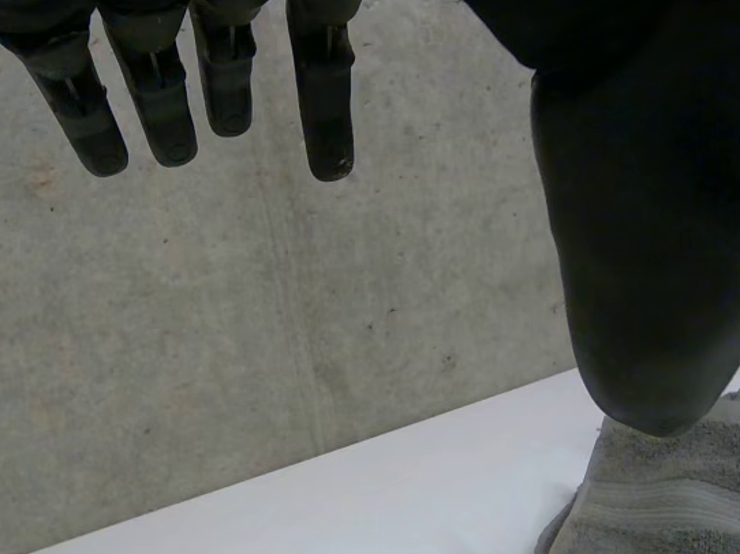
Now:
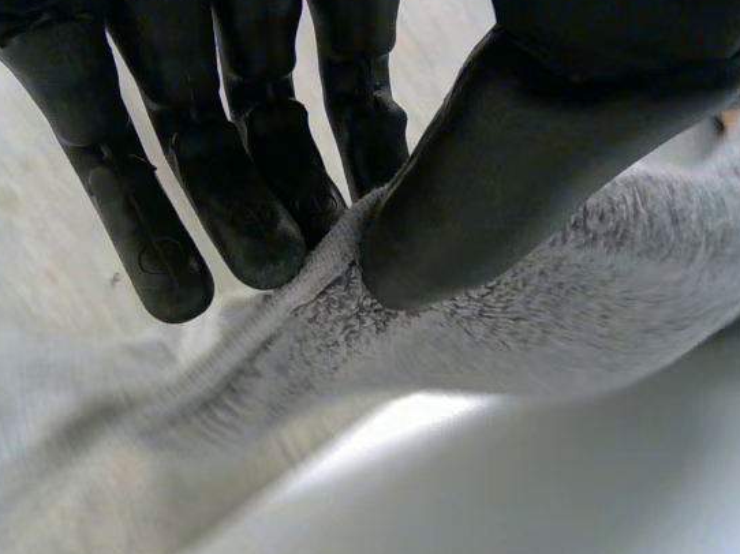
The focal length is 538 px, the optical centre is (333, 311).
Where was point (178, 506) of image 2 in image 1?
[214, 454]
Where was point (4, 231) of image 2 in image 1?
[140, 194]
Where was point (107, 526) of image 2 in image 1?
[156, 451]
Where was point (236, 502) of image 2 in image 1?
[261, 465]
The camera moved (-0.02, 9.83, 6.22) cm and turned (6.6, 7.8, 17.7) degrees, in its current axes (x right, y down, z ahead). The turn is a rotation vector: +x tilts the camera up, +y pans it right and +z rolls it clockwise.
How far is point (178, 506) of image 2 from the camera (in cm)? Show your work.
Match in image 1: (214, 454)
Lens distortion: small
Corrected for the turn = (214, 454) rotated by (-6.6, -7.8, -17.7) degrees = (193, 572)
Shift in y = 572 − 506 = 66 px
Pixels from centre = 572 − 311 = 261 px
Depth = (focal length × move down − pixels from centre × move ahead) / shift = (538 × 9.83 − 261 × 6.22) / 66 = (5288.54 − 1623.42) / 66 = 3665.12 / 66 = 55.5 cm
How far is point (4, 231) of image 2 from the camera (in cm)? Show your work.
Match in image 1: (140, 194)
Lens distortion: small
Corrected for the turn = (140, 194) rotated by (-6.6, -7.8, -17.7) degrees = (38, 330)
Shift in y = 330 − 231 = 99 px
Pixels from centre = 330 − 311 = 19 px
Depth = (focal length × move down − pixels from centre × move ahead) / shift = (538 × 9.83 − 19 × 6.22) / 99 = (5288.54 − 118.18) / 99 = 5170.36 / 99 = 52.2 cm
